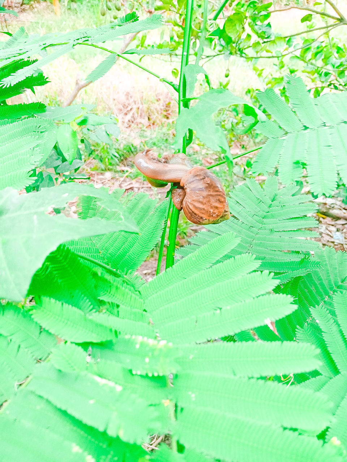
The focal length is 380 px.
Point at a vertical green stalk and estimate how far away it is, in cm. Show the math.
Location: (163, 236)
Opposite edges: (157, 273), (170, 194)
Size in pixels = sqrt((170 - 157)^2 + (273 - 194)^2) = 80 px
Actual size ≈ 7.7 cm
Distance from the camera = focal length * actual size / size in pixels = 380 * 7.7 / 80 = 36.6 cm
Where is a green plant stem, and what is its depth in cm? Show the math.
Location: (134, 64)
Opposite edges: (77, 43), (176, 86)
Size in pixels = sqrt((176 - 77)^2 + (86 - 43)^2) = 108 px
Actual size ≈ 8.3 cm
Distance from the camera = focal length * actual size / size in pixels = 380 * 8.3 / 108 = 29.2 cm
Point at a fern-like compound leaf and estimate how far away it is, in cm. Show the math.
Location: (267, 227)
Opposite edges: (208, 225), (317, 234)
Size in pixels = sqrt((317 - 208)^2 + (234 - 225)^2) = 109 px
Actual size ≈ 11.4 cm
Distance from the camera = focal length * actual size / size in pixels = 380 * 11.4 / 109 = 39.7 cm
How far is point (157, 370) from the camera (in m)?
0.19
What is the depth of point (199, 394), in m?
0.18
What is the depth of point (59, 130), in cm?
31.5
